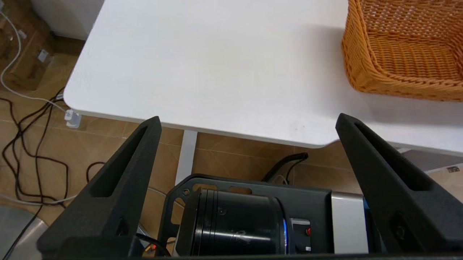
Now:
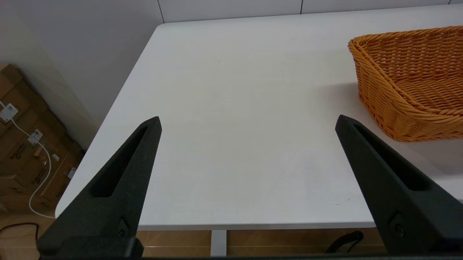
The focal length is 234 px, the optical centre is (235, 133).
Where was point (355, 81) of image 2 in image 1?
[342, 28]
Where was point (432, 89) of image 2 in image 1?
[401, 50]
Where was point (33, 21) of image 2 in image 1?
out of view
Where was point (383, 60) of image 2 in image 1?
[373, 13]
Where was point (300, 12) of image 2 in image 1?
out of view
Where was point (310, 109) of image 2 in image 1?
[296, 46]
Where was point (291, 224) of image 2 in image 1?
[258, 137]
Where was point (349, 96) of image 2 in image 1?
[333, 41]
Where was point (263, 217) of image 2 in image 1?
[238, 129]
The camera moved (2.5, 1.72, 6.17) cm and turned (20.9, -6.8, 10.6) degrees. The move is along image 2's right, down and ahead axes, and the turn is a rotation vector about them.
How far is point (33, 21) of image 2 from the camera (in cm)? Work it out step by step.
Same point in image 1: out of view, so can't triangulate
Estimated depth ~ 65.0 cm
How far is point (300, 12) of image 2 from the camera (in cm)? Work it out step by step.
Same point in image 1: out of view, so can't triangulate
Estimated depth ~ 66.1 cm
